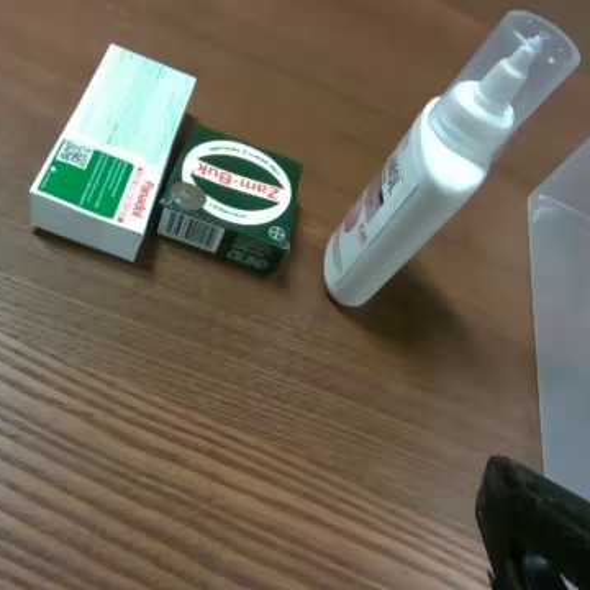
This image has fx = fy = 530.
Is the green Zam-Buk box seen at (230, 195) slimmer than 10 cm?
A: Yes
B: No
A: Yes

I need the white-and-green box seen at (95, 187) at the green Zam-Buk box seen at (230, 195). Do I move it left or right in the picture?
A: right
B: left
A: right

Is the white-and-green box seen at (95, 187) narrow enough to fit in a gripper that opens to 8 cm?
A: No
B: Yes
B: Yes

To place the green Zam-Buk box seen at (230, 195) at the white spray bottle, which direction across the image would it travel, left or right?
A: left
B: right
B: right

